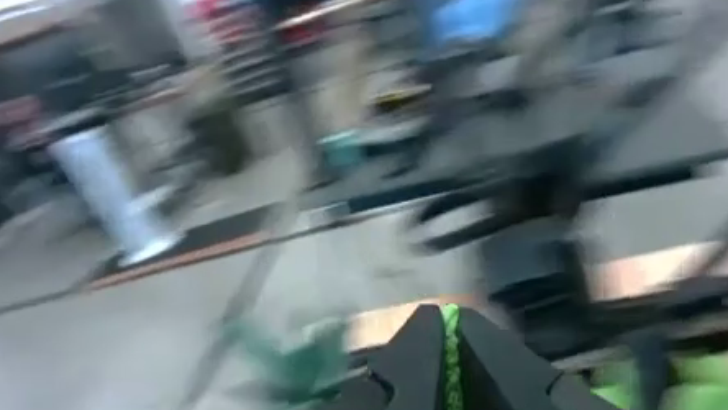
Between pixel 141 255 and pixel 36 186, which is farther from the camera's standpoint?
pixel 36 186

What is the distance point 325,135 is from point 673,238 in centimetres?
167.5

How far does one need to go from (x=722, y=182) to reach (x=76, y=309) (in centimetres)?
385.7

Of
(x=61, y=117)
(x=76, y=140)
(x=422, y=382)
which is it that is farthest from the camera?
(x=61, y=117)

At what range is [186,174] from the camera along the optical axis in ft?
15.362

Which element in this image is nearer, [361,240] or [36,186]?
[361,240]

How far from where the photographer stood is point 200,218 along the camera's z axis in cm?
425.4

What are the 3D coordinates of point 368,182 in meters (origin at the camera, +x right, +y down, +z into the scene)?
(0.010, -0.042, 1.031)

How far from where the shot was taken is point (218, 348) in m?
2.649

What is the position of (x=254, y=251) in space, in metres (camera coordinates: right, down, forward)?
(-0.683, 0.299, 3.400)

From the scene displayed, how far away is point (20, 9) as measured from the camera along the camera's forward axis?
4.309 metres

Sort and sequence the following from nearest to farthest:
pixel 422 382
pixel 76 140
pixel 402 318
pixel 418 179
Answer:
pixel 422 382, pixel 402 318, pixel 418 179, pixel 76 140

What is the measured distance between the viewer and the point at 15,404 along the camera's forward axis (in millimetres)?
2842

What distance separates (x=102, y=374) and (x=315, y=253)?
1285 millimetres

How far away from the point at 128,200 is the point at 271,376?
373.6cm

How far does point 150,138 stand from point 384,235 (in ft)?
8.450

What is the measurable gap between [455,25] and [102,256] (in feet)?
13.002

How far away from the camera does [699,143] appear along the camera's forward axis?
0.862 m

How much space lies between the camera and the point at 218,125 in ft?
15.259

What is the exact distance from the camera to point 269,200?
4042 mm

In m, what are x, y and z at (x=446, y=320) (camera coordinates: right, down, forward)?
(0.015, 0.021, 0.096)

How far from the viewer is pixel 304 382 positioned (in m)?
0.571

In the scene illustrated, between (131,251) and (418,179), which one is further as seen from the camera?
(131,251)
